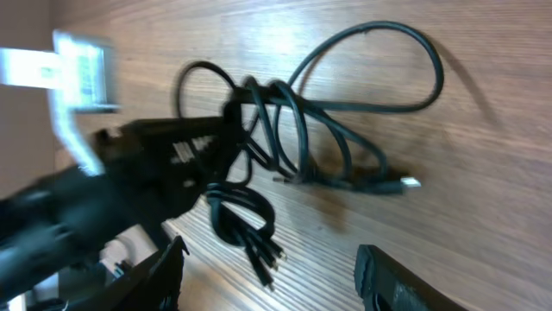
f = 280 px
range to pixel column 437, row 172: 22.0 centimetres
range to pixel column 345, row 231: 27.1 centimetres
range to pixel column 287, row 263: 31.6 centimetres
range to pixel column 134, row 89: 47.9 centimetres
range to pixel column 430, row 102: 21.9 centimetres
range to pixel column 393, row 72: 23.3 centimetres
